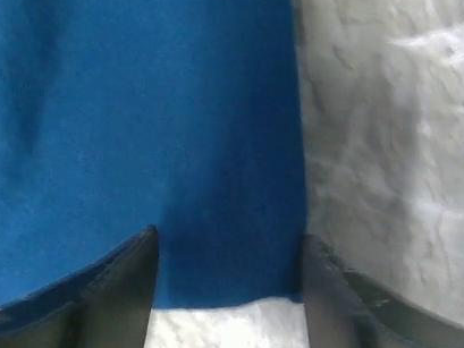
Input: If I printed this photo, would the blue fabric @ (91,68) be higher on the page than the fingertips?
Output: yes
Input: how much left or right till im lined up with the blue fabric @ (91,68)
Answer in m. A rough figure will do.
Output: left: 0.05 meters
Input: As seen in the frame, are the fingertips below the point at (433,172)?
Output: yes
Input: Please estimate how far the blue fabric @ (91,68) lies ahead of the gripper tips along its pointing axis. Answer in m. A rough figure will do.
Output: approx. 0.05 meters
